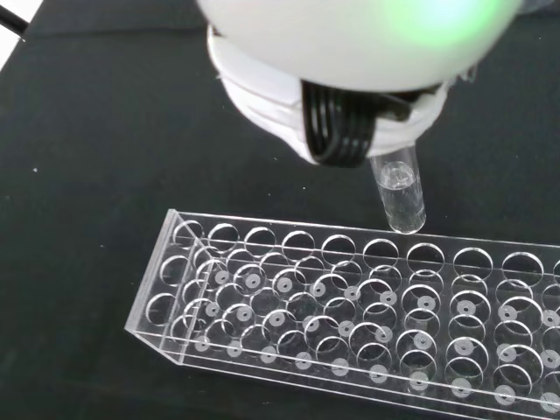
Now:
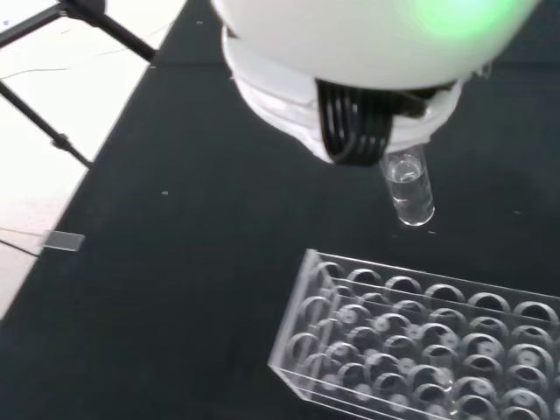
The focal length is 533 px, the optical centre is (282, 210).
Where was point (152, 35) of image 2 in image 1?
hidden
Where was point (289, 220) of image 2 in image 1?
[164, 188]
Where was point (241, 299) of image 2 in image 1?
[114, 271]
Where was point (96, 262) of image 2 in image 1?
out of view
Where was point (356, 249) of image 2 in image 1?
[231, 211]
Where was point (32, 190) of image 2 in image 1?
out of view
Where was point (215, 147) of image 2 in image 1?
[88, 118]
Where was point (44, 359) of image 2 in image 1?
out of view
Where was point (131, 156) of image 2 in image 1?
out of view
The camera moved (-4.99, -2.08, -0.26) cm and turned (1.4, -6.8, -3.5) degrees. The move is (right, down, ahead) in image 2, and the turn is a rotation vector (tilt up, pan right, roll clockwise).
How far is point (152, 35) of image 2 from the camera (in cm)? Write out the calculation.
In image 1: hidden, so can't triangulate
Depth by eye: about 191.9 cm
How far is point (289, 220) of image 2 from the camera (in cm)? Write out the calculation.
In image 1: (164, 188)
Lens distortion: small
Corrected for the turn = (164, 188) rotated by (-1.4, 6.8, 3.5) degrees = (230, 196)
Parallax in x = 230 - 289 = -59 px
Pixels from centre = 230 - 282 = -52 px
Depth = (focal length * move right - pixels from centre * move ahead) / parallax = (533 * (-4.99) - (-52) * (-0.26)) / (-59) = (-2659.67 - 13.52) / (-59) = -2673.19 / (-59) = 45.3 cm
